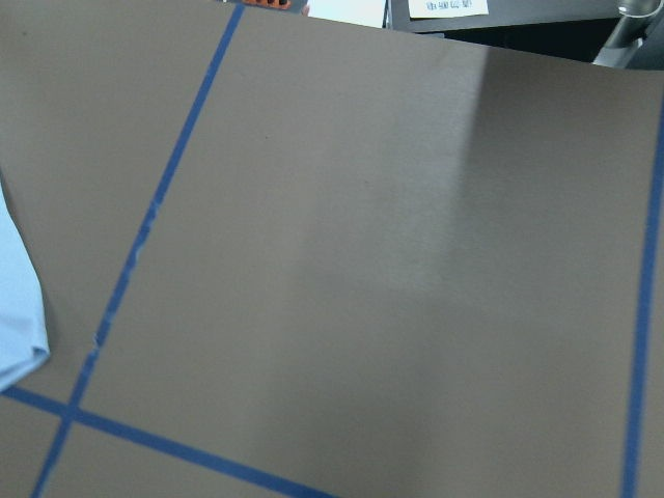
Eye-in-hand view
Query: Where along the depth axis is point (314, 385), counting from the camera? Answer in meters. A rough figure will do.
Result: Along the camera's viewing axis, point (314, 385) is 0.36 m out.
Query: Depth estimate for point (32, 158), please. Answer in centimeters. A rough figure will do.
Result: The distance between the lens and point (32, 158) is 45 cm.
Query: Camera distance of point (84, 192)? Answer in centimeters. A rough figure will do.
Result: Measured from the camera, point (84, 192) is 43 cm away.
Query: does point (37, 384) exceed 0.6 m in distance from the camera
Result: no
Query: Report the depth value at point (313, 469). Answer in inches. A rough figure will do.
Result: The estimated depth of point (313, 469) from the camera is 14 in.
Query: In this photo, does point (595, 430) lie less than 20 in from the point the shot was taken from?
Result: yes
